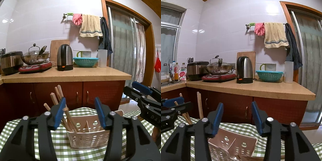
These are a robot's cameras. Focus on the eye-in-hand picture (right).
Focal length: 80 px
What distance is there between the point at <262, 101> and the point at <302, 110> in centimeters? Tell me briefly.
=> distance from the point at <262, 101> to the point at <302, 110> is roughly 29.2 cm
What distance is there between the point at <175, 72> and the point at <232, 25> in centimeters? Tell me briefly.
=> distance from the point at <175, 72> to the point at <232, 25> is roughly 113.2 cm
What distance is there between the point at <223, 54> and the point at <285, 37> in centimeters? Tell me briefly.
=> distance from the point at <223, 54> to the point at <285, 37> is roughly 89.1 cm
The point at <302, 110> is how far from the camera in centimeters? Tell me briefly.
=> Relative to the camera, the point at <302, 110> sits at a depth of 37.7 cm.
